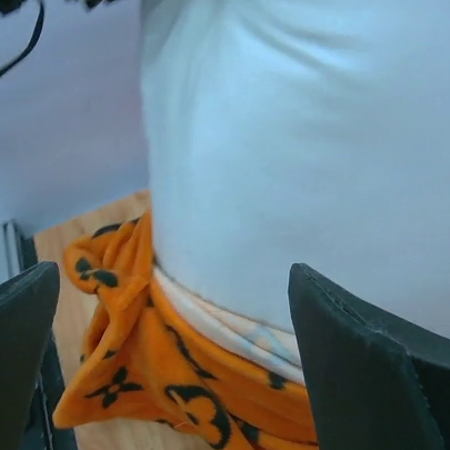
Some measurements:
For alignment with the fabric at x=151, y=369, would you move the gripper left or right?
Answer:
Left for the fabric at x=151, y=369.
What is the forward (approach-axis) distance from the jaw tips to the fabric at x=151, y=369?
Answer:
0.04 meters in the pointing direction.
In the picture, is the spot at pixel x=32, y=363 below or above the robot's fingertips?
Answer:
In the picture, the spot at pixel x=32, y=363 is below the robot's fingertips.
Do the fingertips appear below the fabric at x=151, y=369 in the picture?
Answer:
No.
